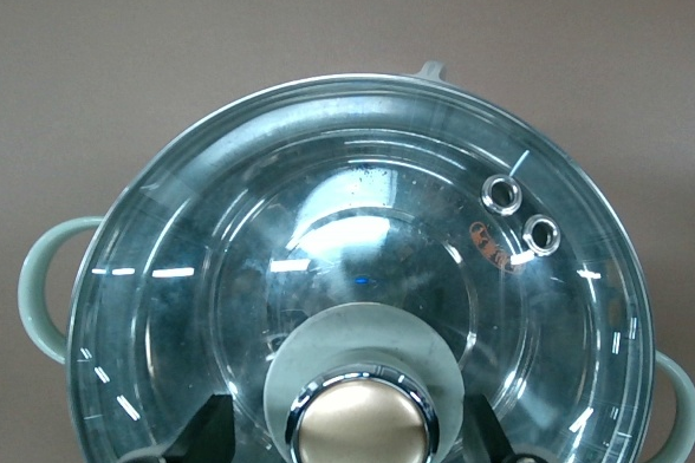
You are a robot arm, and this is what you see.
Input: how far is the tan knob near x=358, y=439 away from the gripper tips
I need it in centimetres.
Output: About 3.6 centimetres.
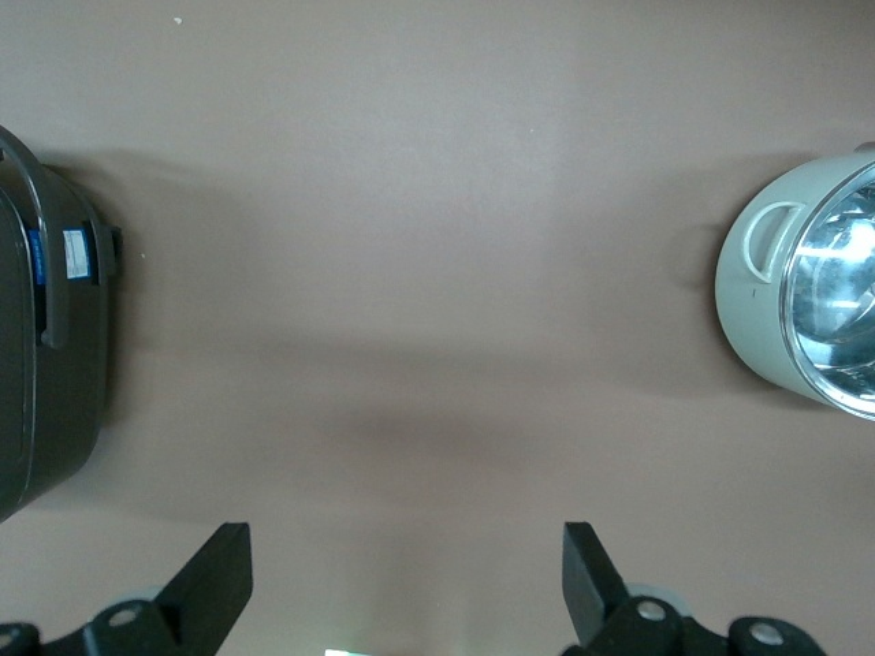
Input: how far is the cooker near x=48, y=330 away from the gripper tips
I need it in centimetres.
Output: About 44.2 centimetres.
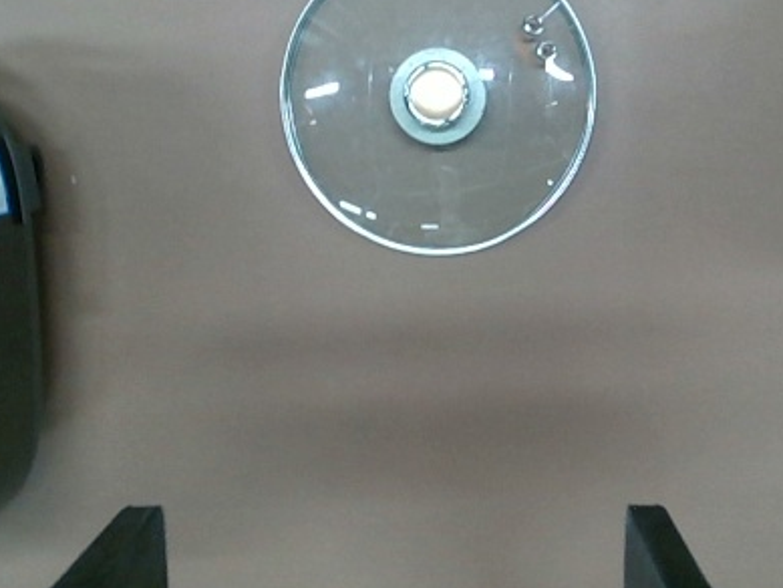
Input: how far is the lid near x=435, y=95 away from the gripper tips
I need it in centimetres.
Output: About 40.5 centimetres.
